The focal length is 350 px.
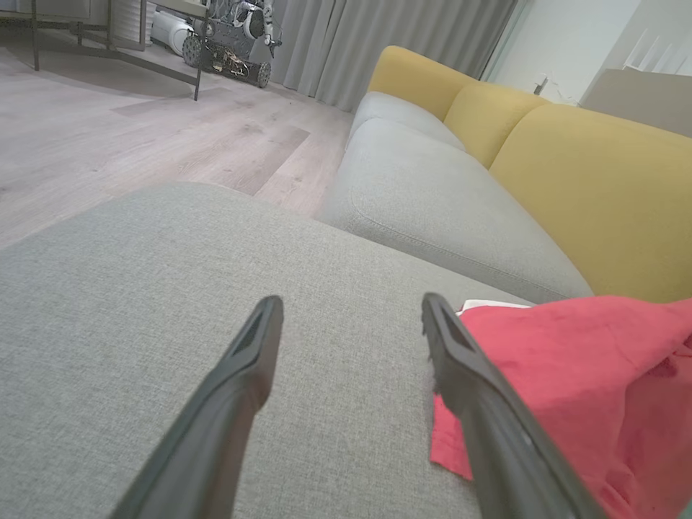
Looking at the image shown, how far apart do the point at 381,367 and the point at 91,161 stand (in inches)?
48.13

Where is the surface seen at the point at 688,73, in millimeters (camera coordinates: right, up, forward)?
(1432, 781, 1412)

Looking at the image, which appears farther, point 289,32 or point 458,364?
point 289,32

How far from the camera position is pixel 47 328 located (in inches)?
7.98

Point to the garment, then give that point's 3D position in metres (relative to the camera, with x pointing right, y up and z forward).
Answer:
(595, 374), at (0.134, -0.062, 0.181)

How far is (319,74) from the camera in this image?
3.435 meters

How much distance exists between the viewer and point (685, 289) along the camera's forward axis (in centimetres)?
58.3

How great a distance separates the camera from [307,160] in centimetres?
181.3

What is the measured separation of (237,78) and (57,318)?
3.184m

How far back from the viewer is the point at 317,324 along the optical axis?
27.0 centimetres

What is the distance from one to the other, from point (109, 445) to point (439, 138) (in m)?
1.709

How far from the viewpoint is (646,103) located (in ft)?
4.071

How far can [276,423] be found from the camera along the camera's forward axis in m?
0.193

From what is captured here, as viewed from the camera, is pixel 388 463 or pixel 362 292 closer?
pixel 388 463

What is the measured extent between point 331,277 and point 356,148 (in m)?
0.813

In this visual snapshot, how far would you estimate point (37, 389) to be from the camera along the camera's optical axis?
172 mm

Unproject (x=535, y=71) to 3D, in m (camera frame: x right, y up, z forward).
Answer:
(1.184, 1.181, 2.204)
